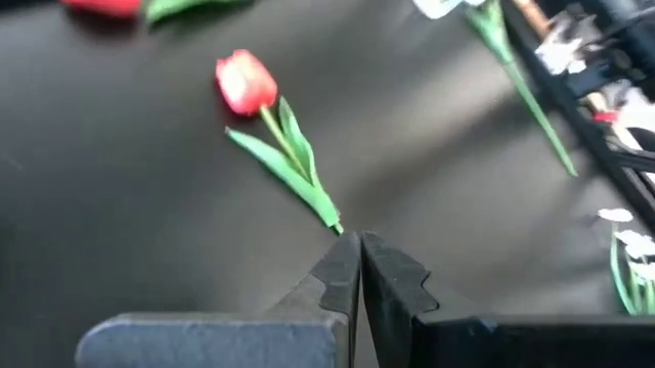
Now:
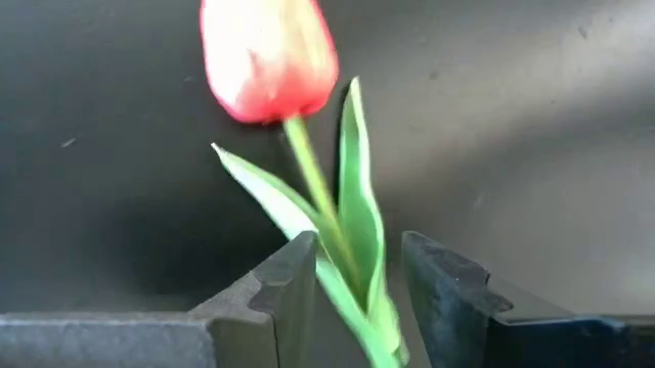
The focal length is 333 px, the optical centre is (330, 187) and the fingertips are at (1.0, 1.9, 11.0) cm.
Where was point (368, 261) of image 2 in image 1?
[306, 161]
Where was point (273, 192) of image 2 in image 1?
[260, 140]
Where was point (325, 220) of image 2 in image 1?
[285, 151]
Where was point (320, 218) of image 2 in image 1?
[283, 152]
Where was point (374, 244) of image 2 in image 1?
[306, 154]
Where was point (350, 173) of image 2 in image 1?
[290, 133]
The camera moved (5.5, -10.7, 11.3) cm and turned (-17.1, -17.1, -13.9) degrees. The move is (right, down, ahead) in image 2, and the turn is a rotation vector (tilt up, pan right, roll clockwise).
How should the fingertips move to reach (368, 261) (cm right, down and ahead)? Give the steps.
Same point in image 1: (306, 161)
Lens distortion: small
With the camera's turn undone = (306, 161) rotated by (17.1, 17.1, 13.9) degrees = (429, 61)
Parallax in y = 61 - 261 = -200 px
Pixels from centre = 61 - 187 = -126 px
Depth = (focal length * move down - pixels from centre * move ahead) / parallax = (333 * (-10.7) - (-126) * 11.3) / (-200) = (-3563.1 - (-1423.8)) / (-200) = -2139.3 / (-200) = 10.7 cm
Right of the camera = (x - centre x) * depth / focal length = (368 - 330) * 10.7 / 333 = 1.2 cm
Down from the camera = (y - centre y) * depth / focal length = (261 - 187) * 10.7 / 333 = 2.4 cm
From the fingertips = (right, down, depth) - fingertips = (1.2, 2.4, 10.7) - (1.0, 1.9, 11.0) = (0.2, 0.5, -0.3) cm
Between the fingers? yes
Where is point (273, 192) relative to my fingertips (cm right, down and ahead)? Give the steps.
Same point in image 1: (260, 140)
Lens distortion: small
With the camera's turn undone = (260, 140) rotated by (17.1, 17.1, 13.9) degrees = (386, 28)
Parallax in y = 28 - 192 = -164 px
Pixels from centre = 28 - 187 = -159 px
Depth = (focal length * move down - pixels from centre * move ahead) / parallax = (333 * (-10.7) - (-159) * 11.3) / (-164) = (-3563.1 - (-1796.7)) / (-164) = -1766.4 / (-164) = 10.8 cm
Right of the camera = (x - centre x) * depth / focal length = (273 - 330) * 10.8 / 333 = -1.8 cm
Down from the camera = (y - centre y) * depth / focal length = (192 - 187) * 10.8 / 333 = 0.2 cm
From the fingertips = (right, down, depth) - fingertips = (-1.8, 0.2, 10.8) - (1.0, 1.9, 11.0) = (-2.8, -1.7, -0.2) cm
Between the fingers? maybe
